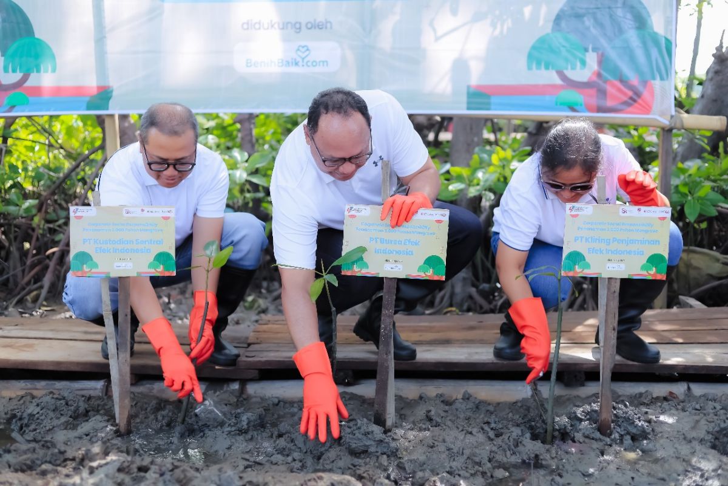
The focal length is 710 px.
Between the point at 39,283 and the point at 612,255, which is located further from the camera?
the point at 39,283

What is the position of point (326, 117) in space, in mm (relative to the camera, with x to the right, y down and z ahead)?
(-113, -379, 2160)

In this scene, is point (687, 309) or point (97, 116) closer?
point (687, 309)

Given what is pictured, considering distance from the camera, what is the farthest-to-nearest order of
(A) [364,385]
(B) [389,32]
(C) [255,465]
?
(B) [389,32] > (A) [364,385] > (C) [255,465]

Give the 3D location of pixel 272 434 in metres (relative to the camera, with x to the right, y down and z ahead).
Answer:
(-0.29, 0.62, 2.29)

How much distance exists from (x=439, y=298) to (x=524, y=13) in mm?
1568

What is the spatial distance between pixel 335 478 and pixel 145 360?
3.42ft

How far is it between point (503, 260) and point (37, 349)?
70.7 inches

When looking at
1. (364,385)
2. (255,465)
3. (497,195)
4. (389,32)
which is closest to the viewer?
(255,465)

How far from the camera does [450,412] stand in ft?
7.88

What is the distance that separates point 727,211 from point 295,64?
2236mm

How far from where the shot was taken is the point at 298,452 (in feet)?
7.03

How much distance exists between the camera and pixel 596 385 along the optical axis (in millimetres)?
2584

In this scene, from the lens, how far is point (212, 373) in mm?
2604

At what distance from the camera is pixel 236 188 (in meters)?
3.70

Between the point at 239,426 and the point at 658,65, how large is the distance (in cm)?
224

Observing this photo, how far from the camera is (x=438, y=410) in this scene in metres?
2.40

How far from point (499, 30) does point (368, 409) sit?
171cm

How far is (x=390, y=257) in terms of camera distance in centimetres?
216

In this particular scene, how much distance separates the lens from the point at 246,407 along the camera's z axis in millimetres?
2521

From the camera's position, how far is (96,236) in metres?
2.18

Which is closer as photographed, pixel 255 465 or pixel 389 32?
pixel 255 465

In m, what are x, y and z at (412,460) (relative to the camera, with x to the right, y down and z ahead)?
(0.14, 0.63, 2.06)
